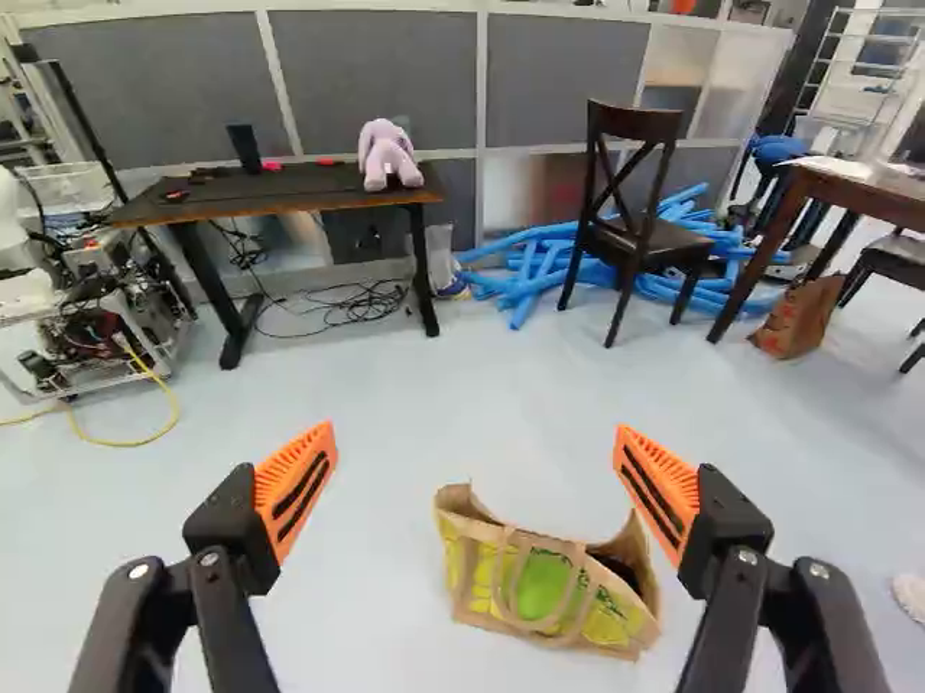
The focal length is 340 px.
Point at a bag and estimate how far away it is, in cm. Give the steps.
Position in the image: (545, 585)
Opposite edges: (442, 555), (658, 589)
Size in the image = √((658 − 442)² + (589 − 555)²) = 219 px
Real size ≈ 44.6 cm
Depth = focal length × real size ÷ size in the image = 340 × 44.6 ÷ 219 = 69.2 cm
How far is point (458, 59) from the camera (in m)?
1.560
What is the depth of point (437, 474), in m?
1.100
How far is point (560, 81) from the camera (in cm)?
169.5
